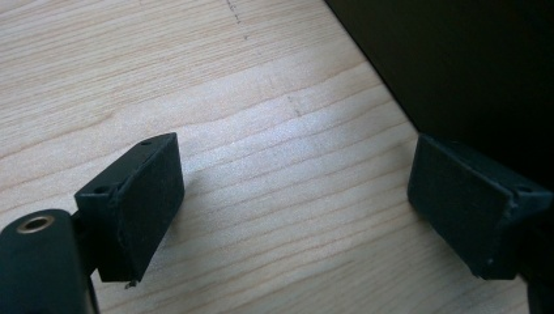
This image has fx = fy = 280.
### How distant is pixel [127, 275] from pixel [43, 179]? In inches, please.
2.5

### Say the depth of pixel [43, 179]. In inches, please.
4.0

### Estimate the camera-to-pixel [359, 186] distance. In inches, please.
4.1

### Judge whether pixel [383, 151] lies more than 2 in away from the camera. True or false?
True

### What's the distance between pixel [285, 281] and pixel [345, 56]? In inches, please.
3.9

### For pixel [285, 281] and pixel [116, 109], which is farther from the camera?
pixel [116, 109]

